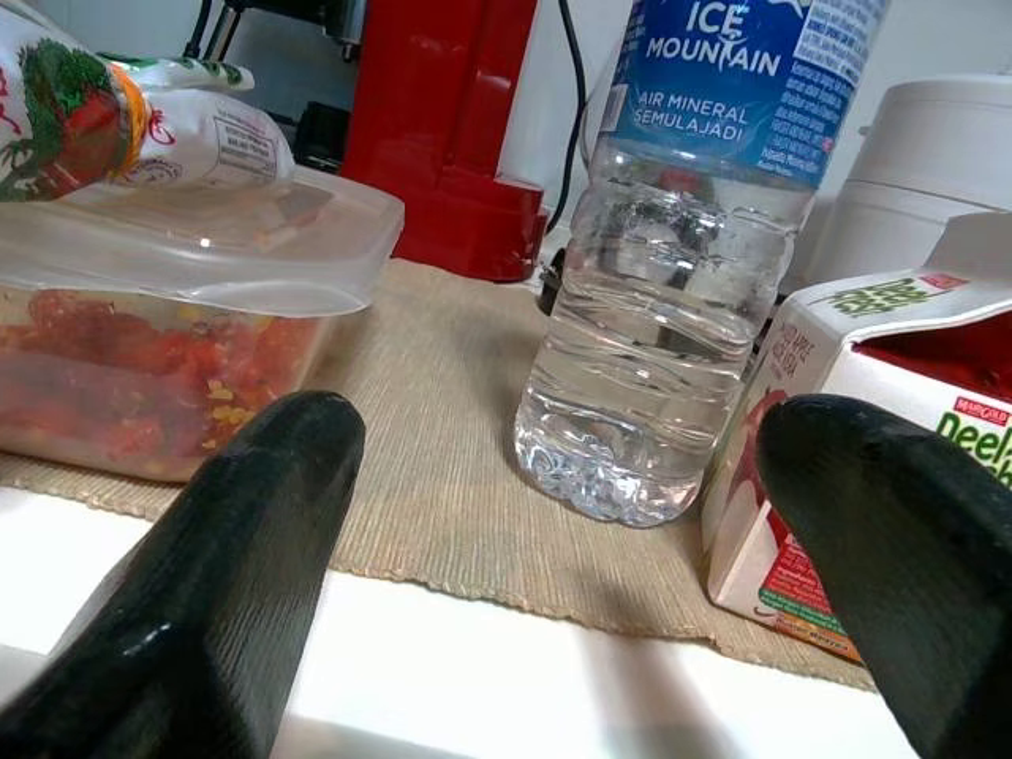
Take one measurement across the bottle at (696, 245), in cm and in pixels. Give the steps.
Actual span ≈ 5.5 cm
Opposite edges: (577, 206), (781, 274)
Apparent span = √((781 − 577)² + (274 − 206)²) = 215 px
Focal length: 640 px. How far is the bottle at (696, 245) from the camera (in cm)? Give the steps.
Distance = focal length × actual span / apparent span = 640 × 5.5 / 215 = 16.4 cm
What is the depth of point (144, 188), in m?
0.132
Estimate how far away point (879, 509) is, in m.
0.073
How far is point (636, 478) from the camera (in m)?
0.173
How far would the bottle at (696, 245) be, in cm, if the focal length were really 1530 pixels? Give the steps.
Distance = focal length × actual span / apparent span = 1530 × 5.5 / 215 = 39.1 cm
